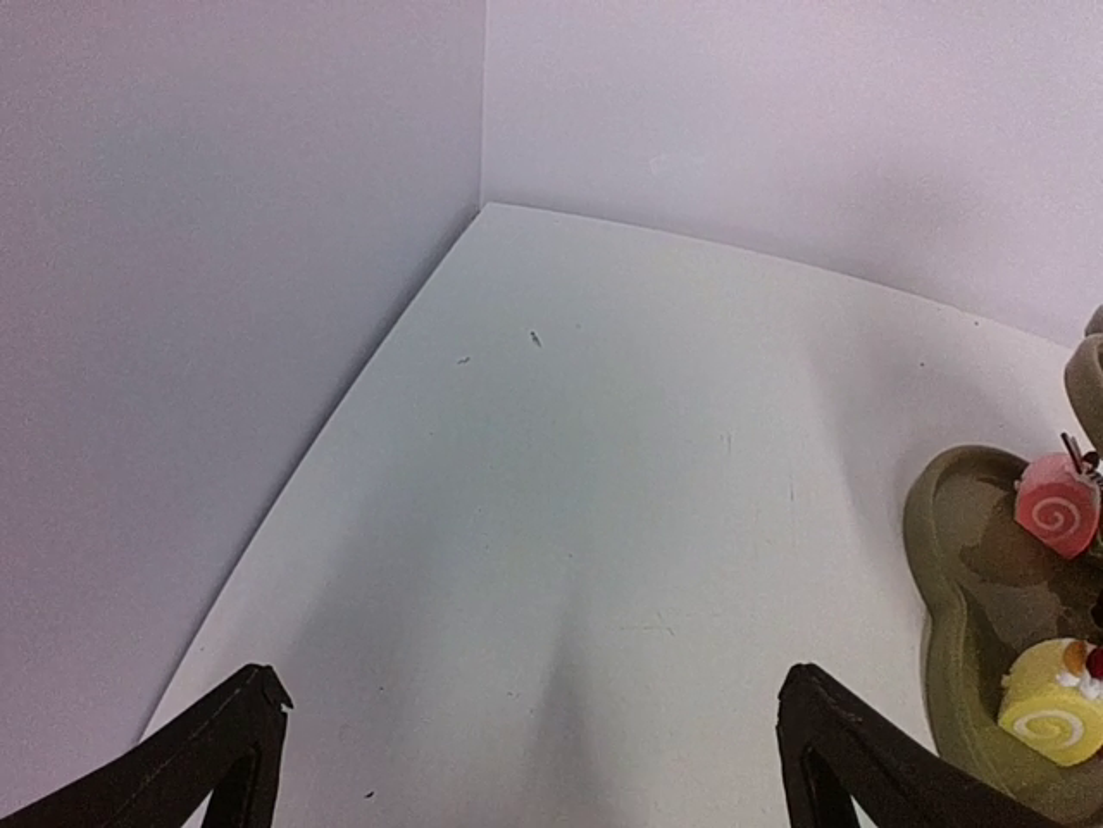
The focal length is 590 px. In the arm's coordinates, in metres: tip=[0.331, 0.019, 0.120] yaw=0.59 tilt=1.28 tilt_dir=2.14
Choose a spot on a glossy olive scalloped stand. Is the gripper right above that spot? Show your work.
Glossy olive scalloped stand: pixel (1002, 595)
Where the gripper would land: (506, 810)
Gap right in the image ≈ 0.261 m
Gap up in the image ≈ 0.074 m
Image right, in the arm's axes = (cos(yaw), sin(yaw)) = (cos(0.59), sin(0.59)) = (0.831, 0.556)
Image up, in the arm's axes = (-sin(yaw), cos(yaw)) = (-0.556, 0.831)
Move = gap right · image right + gap up · image up = 0.261 · (0.831, 0.556) + 0.074 · (-0.556, 0.831) = (0.176, 0.207) m
New position = tip + move = (0.331, 0.019) + (0.176, 0.207) = (0.507, 0.226) m
Distance to move = √(0.176² + 0.207²) = 0.272 m
Lined up (within 0.02 m)? 0.272 ≥ 0.02, so no
